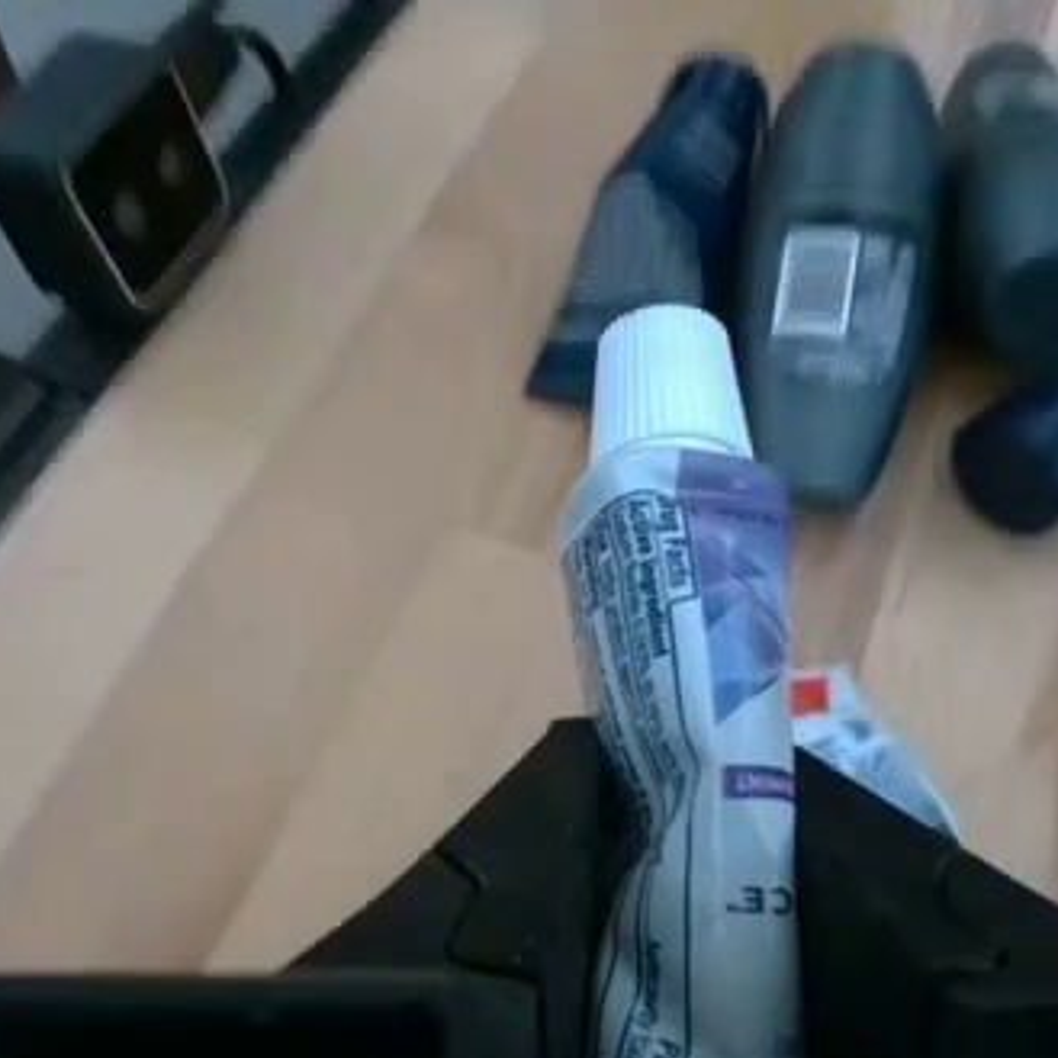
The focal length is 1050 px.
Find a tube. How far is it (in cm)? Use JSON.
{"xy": [680, 509], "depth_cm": 8.9}
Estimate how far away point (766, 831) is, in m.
0.081
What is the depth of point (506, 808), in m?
0.083
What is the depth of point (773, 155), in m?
0.244
